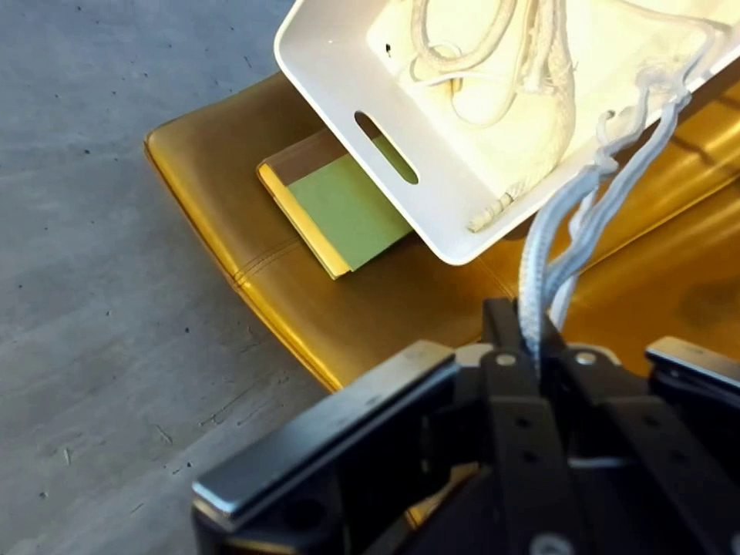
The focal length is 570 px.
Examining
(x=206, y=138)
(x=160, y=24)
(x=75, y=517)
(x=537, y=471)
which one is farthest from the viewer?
(x=160, y=24)

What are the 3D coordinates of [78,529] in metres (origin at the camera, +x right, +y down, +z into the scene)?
(-0.243, 0.211, 0.498)

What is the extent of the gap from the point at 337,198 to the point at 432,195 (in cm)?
9.9

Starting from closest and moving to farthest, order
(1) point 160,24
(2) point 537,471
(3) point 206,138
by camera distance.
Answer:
(2) point 537,471 < (3) point 206,138 < (1) point 160,24

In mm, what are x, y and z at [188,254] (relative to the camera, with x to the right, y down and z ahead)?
(-211, -27, 685)

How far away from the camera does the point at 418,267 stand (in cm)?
64.3

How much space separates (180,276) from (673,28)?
56.8 centimetres

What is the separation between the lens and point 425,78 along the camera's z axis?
651 mm

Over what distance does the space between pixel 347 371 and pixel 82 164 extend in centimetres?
38.3

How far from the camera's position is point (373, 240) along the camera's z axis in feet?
1.938

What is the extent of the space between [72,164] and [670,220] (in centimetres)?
64.5

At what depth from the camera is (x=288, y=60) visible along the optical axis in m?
0.566

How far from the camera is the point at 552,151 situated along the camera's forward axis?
59.7 cm

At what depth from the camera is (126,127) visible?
716 mm

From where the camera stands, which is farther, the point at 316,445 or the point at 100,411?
the point at 100,411

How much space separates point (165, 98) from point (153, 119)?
0.151 ft

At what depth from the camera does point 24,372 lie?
1.730 ft

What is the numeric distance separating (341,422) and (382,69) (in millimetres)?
623

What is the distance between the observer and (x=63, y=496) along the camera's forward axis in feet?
1.649

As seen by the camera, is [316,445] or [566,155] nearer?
[316,445]

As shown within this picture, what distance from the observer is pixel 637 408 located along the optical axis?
0.326 ft

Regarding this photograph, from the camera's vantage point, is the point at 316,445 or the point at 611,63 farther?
the point at 611,63

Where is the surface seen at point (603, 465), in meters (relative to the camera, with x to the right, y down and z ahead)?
(0.039, 0.032, 0.092)
